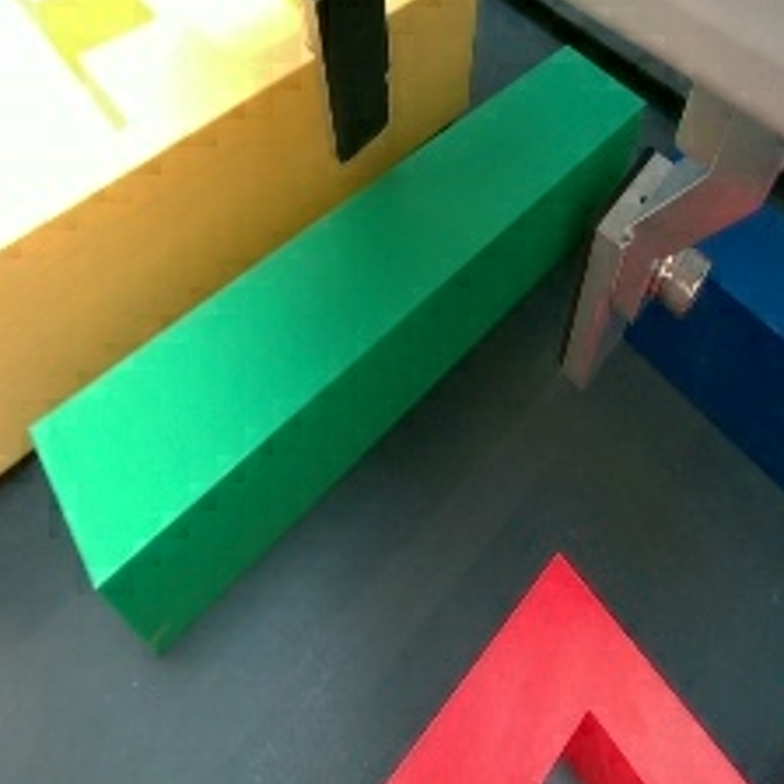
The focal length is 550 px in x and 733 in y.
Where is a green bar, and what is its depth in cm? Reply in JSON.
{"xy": [173, 470], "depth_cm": 11.9}
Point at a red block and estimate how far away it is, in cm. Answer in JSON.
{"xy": [561, 677], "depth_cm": 11.0}
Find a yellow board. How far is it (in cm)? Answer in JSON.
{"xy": [162, 124], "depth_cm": 14.7}
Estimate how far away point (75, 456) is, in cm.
11.9
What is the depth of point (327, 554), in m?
0.15
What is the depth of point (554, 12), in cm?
27.8
